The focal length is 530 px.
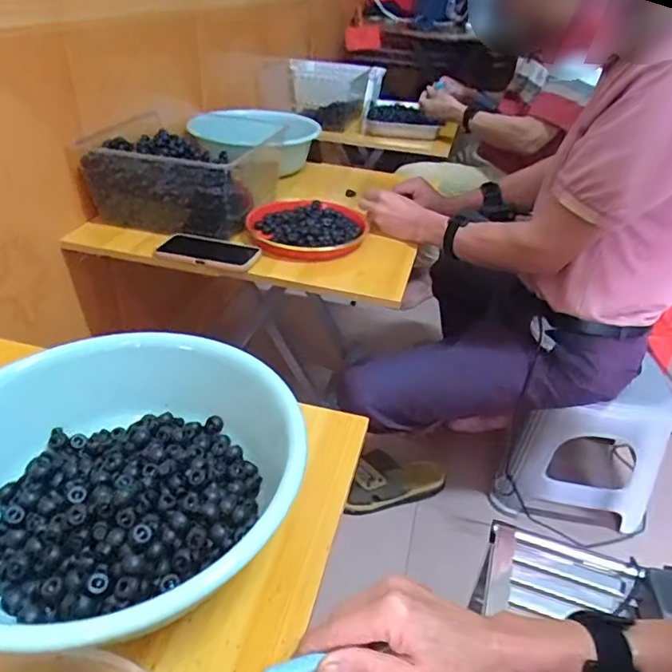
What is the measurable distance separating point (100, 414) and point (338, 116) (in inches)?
43.72

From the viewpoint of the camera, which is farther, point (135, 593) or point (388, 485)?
point (388, 485)

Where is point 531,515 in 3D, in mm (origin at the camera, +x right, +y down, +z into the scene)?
(396, 364, 1085)

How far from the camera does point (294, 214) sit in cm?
96.5

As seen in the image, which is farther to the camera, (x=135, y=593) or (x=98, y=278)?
(x=98, y=278)

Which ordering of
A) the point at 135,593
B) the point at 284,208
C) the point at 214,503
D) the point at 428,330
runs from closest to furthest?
the point at 135,593 < the point at 214,503 < the point at 284,208 < the point at 428,330

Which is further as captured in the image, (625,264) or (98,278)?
(98,278)

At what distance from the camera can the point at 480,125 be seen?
1281mm

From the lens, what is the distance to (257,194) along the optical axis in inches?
43.74

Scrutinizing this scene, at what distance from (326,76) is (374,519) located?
1153 millimetres

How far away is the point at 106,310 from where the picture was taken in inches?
46.45

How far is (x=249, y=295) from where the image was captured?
3.607 feet

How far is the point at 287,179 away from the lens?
1107 mm

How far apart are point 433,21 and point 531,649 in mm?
1571

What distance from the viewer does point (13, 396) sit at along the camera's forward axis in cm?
47.5

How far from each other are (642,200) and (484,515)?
67.2cm

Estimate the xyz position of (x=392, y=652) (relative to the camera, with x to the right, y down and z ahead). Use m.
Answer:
(0.035, 0.194, 0.328)

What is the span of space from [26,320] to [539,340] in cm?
83.6

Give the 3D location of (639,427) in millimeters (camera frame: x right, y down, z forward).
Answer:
(543, 163, 954)

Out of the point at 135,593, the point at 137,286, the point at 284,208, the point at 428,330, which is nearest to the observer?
the point at 135,593

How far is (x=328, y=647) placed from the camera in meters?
0.335

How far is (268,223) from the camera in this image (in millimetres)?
933

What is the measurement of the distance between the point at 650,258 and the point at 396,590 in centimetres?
66.8
